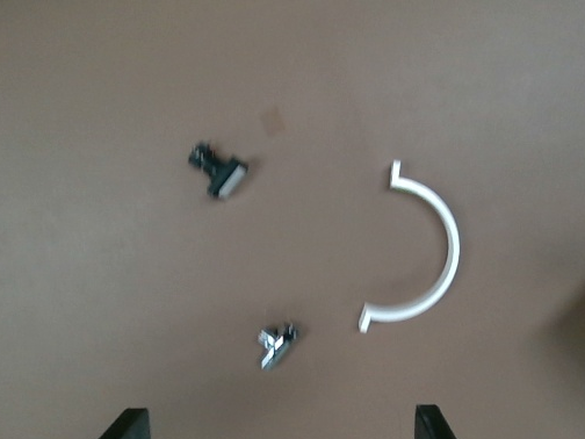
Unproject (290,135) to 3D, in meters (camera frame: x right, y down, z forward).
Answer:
(-0.001, -0.096, 0.525)

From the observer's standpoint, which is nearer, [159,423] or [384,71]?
[384,71]

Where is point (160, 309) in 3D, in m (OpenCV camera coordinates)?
(-0.160, 0.110, 0.550)

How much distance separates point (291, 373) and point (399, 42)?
0.403 meters

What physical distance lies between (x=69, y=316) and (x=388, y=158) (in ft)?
1.424

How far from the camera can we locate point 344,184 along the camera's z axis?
1.707 ft

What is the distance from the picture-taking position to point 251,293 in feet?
1.763

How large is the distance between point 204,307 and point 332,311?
15.4 cm

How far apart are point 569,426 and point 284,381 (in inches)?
13.52

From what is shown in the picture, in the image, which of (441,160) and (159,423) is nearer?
(441,160)

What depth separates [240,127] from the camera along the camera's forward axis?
1.741 feet

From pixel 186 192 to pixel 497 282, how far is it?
1.242 feet

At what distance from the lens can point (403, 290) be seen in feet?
1.697

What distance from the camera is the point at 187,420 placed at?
0.552 metres

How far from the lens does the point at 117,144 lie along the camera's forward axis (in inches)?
21.56

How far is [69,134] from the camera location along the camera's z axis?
21.80 inches

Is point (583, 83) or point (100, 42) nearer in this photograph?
point (583, 83)

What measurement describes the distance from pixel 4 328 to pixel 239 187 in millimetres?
351

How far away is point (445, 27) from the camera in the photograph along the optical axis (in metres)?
0.502

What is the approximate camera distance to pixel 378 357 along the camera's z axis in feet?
1.717

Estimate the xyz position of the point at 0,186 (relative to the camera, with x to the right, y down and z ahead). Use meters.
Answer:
(-0.356, -0.040, 0.566)
